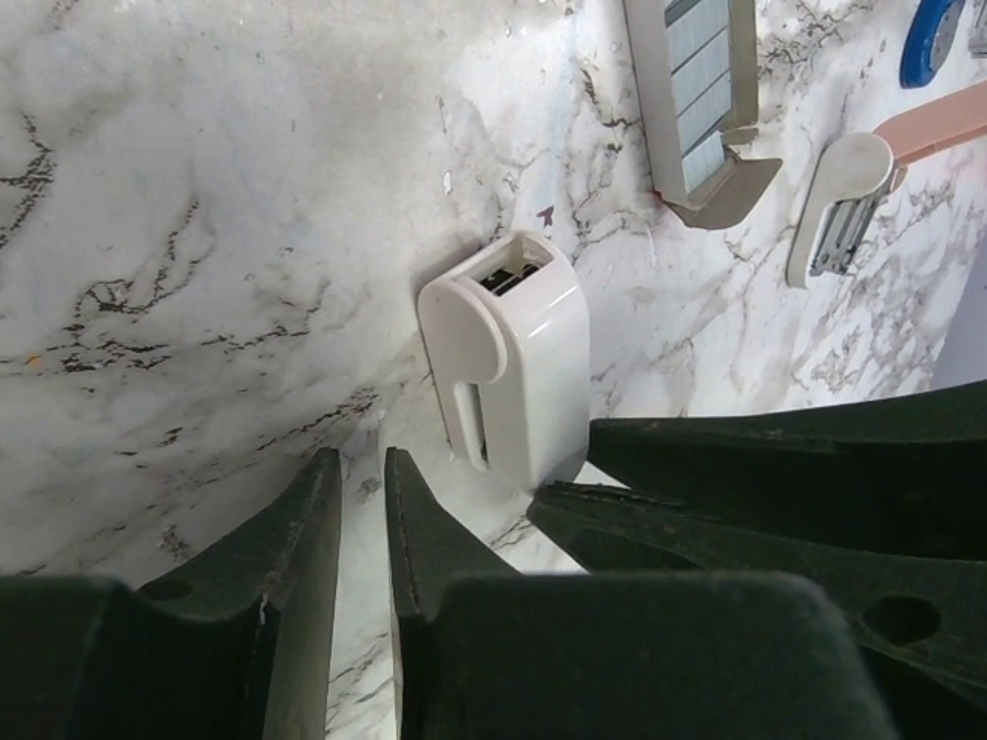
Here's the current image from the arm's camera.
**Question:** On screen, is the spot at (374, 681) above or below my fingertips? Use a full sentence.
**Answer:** The spot at (374, 681) appears below the fingertips in the photo.

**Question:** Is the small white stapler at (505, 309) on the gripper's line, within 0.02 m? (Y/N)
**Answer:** N

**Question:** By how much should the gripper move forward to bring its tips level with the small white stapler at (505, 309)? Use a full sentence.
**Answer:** The fingertips would draw even with the small white stapler at (505, 309) after a forward move of 0.016 m.

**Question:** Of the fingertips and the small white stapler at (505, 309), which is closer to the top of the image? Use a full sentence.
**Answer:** The small white stapler at (505, 309) is closer to the top edge than the fingertips.

